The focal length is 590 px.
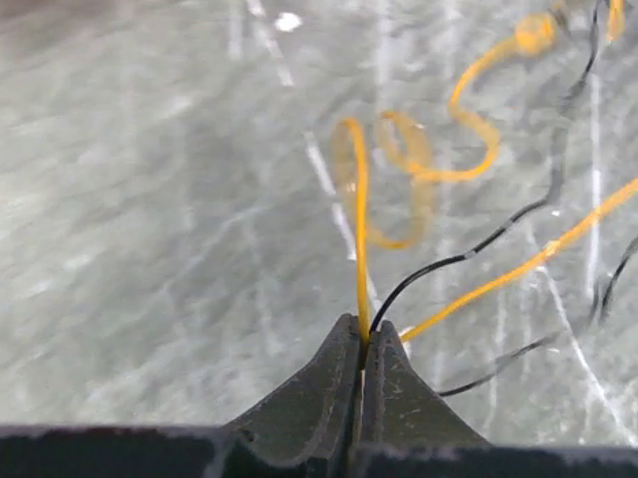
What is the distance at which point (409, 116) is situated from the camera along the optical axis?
225 millimetres

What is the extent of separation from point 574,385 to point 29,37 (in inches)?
9.83

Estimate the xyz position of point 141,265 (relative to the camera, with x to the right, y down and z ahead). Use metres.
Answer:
(-0.056, 0.009, 0.199)

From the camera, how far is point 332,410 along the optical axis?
8.7cm

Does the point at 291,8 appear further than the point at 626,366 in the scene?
No

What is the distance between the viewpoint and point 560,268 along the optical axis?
25.2cm

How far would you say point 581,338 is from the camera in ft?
0.847

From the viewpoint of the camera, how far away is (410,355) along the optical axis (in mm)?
231

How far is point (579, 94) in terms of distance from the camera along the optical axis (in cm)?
25.0

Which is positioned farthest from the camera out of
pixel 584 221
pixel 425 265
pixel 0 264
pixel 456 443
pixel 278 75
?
pixel 584 221

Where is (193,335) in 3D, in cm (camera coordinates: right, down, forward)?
(-4.2, 3.3, 20.5)

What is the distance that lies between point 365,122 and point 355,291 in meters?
0.063

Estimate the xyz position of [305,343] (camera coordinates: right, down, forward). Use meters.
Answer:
(-0.004, 0.038, 0.218)

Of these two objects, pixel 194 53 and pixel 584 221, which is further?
pixel 584 221

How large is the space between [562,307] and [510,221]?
1.93 inches

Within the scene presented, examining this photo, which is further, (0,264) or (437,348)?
(437,348)

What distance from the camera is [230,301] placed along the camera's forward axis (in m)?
0.208

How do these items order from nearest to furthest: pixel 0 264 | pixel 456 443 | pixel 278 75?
1. pixel 456 443
2. pixel 0 264
3. pixel 278 75

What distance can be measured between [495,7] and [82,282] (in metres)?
0.184

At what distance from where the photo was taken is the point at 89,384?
0.196 metres

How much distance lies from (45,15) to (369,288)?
13.6 cm

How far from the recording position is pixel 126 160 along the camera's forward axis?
19.6cm

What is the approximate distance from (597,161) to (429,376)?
0.124 metres
